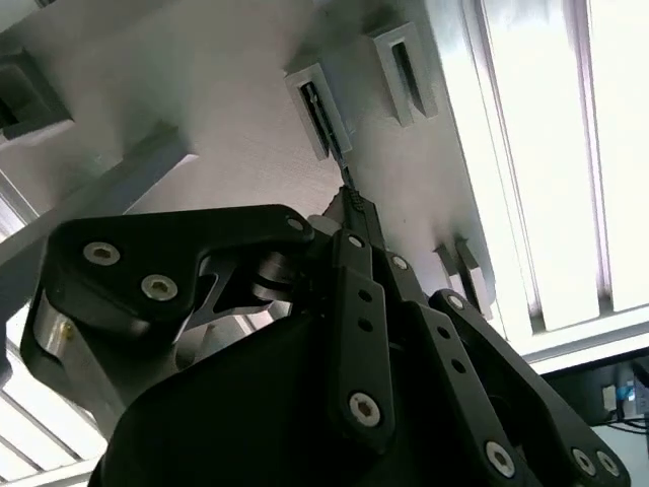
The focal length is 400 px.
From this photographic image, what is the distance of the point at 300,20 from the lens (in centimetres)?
16.0

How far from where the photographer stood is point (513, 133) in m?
0.19

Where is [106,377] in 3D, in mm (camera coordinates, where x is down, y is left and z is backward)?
(24, 37, -68)

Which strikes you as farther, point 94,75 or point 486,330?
point 94,75

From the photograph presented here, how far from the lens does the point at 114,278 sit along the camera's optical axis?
0.240 ft

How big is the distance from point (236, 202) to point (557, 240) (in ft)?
0.56

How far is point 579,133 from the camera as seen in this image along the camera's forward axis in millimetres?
186

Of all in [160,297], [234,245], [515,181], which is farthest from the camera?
[515,181]

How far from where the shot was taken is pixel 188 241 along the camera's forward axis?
91 mm

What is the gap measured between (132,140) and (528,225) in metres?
0.20

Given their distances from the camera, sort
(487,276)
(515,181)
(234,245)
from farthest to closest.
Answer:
(487,276) → (515,181) → (234,245)

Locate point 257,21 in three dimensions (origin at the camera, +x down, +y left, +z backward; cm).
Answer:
(-8.8, 2.7, -16.0)

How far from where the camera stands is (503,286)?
0.23 m

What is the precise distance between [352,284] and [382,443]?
4.1 centimetres

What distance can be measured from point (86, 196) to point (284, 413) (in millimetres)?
99

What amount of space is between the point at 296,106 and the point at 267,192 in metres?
0.05

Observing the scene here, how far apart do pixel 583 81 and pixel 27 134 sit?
0.23m

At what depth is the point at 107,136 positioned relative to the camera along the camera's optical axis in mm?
184

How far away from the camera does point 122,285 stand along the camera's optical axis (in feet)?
0.24

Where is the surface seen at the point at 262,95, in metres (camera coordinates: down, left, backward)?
(-0.063, 0.027, -0.174)

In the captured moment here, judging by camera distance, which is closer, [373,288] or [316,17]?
[373,288]

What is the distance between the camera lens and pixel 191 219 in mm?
98

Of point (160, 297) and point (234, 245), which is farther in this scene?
point (234, 245)
